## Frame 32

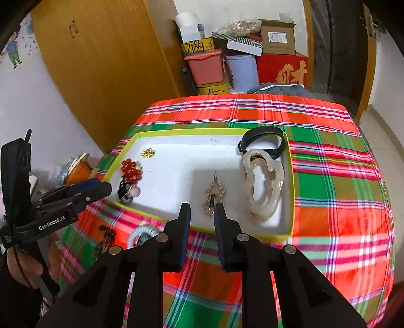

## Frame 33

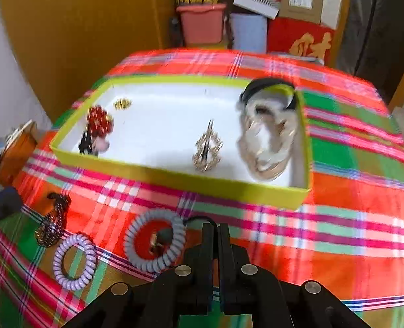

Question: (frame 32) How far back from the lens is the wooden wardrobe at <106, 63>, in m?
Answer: Maybe 0.539 m.

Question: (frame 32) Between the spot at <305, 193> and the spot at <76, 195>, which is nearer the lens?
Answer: The spot at <76, 195> sits closer.

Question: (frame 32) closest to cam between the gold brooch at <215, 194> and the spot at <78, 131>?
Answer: Closer: the gold brooch at <215, 194>

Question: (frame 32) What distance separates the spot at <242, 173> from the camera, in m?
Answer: It's about 0.213 m away.

